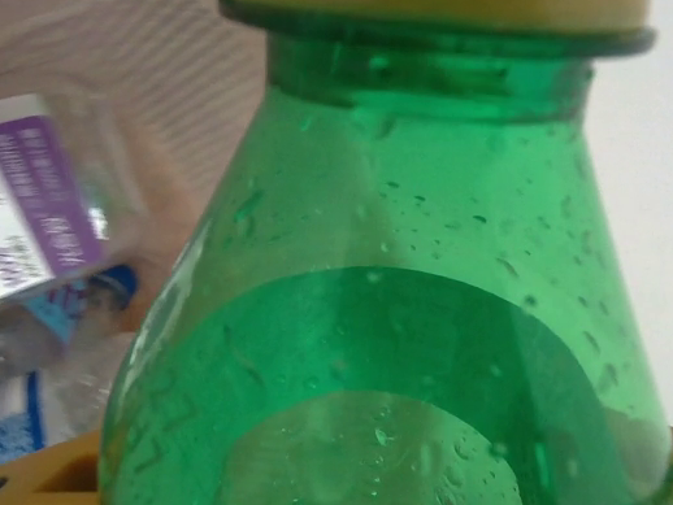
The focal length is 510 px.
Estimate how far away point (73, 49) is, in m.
0.187
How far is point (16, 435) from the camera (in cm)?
14.5
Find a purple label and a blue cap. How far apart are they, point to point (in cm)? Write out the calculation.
Purple label: pixel (26, 151), depth ≈ 15.6 cm
Blue cap: pixel (118, 277), depth ≈ 29.5 cm
Difference across the image ≈ 6.4 cm
Depth difference = 29.5 − 15.6 = 13.9 cm
Distance = √(difference across the image² + depth difference²) = √(6.4² + 13.9²) = 15.3 cm
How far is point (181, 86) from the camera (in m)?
0.208
